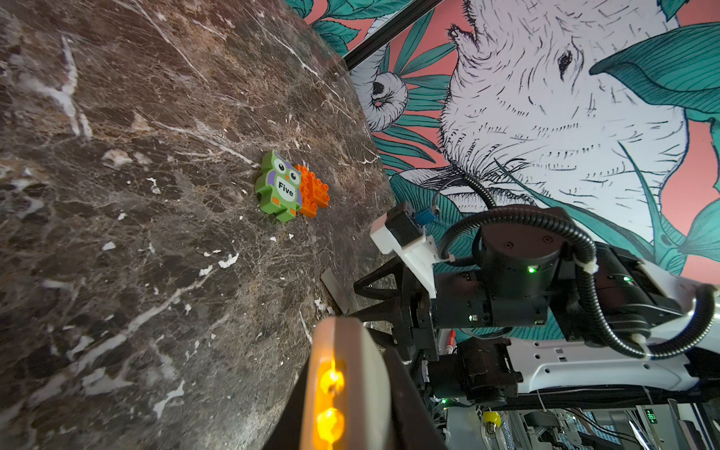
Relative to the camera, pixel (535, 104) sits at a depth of 61.4 cm.
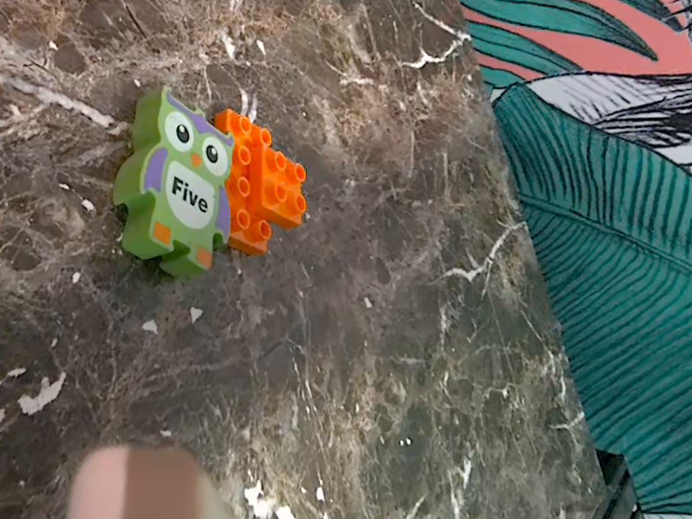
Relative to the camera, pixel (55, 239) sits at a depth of 23.8 cm.
